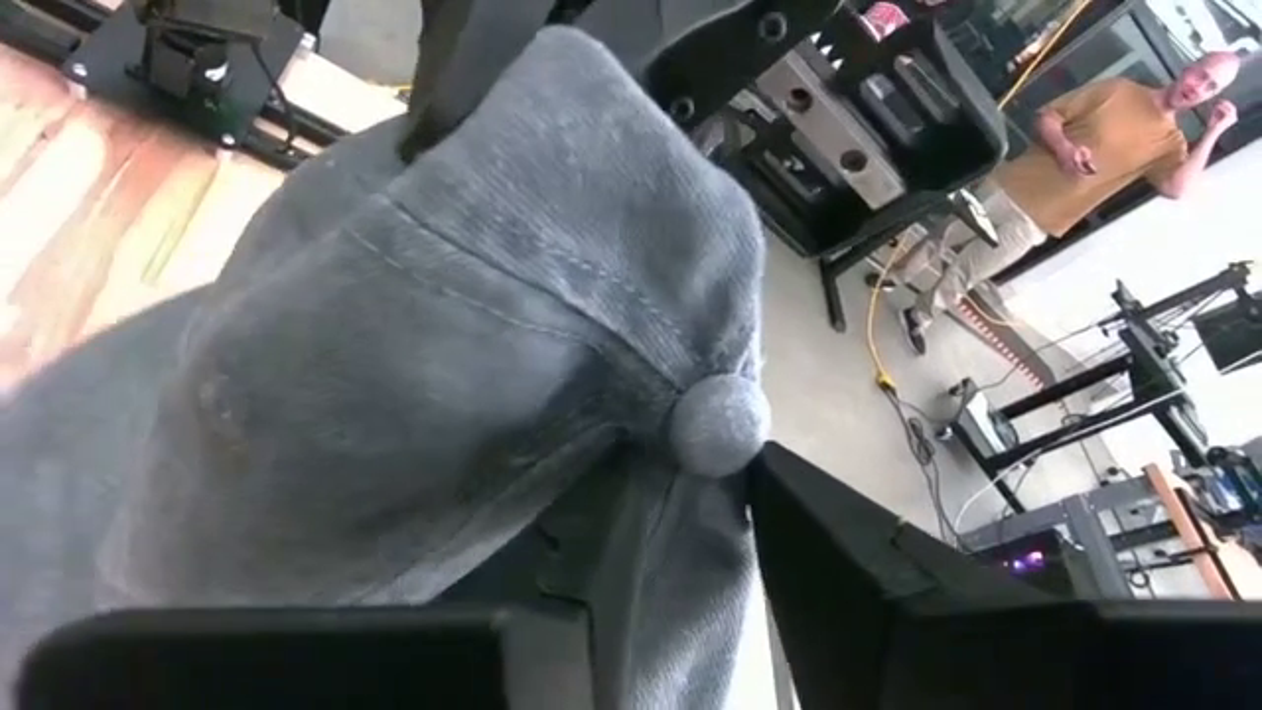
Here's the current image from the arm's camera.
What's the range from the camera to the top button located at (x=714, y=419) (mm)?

87

